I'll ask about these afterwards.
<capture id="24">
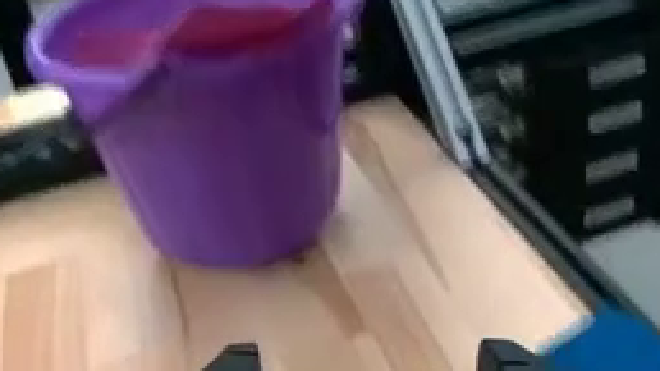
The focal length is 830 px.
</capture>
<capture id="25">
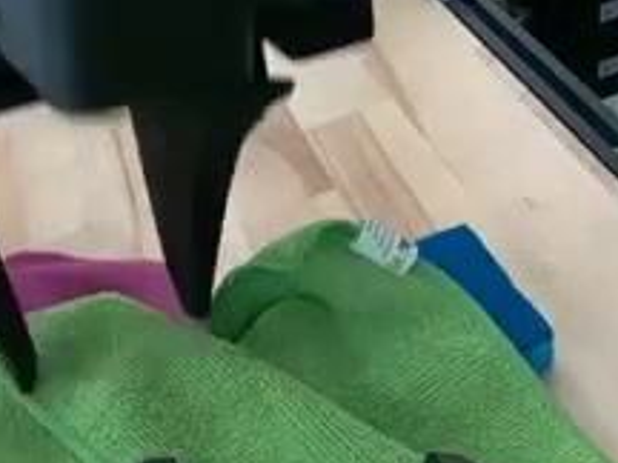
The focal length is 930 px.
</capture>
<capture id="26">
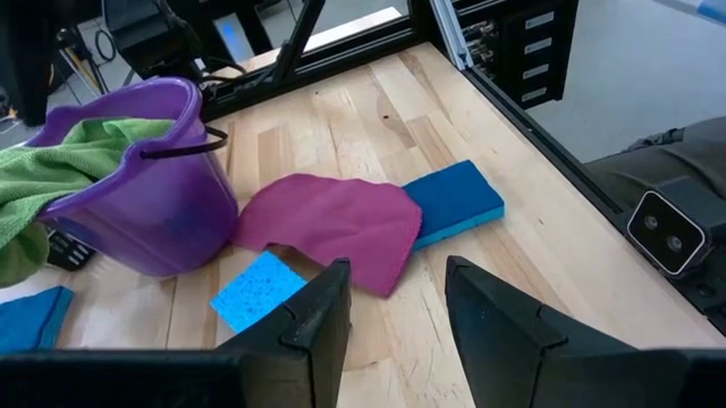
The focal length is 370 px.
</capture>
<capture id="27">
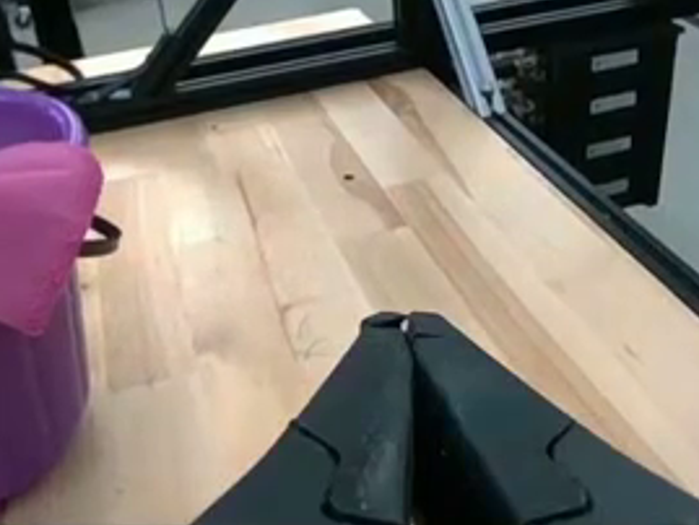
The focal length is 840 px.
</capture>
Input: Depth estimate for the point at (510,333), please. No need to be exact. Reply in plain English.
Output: The depth is 41 cm.
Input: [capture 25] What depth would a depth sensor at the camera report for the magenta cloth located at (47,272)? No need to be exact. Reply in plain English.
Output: The magenta cloth located at (47,272) sits about 35 cm away.
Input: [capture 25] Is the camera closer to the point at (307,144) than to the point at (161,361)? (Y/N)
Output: N
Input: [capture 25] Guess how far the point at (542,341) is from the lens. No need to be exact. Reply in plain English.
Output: About 30 cm.
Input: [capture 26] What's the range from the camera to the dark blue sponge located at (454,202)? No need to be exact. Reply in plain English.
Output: The depth is 31 cm.
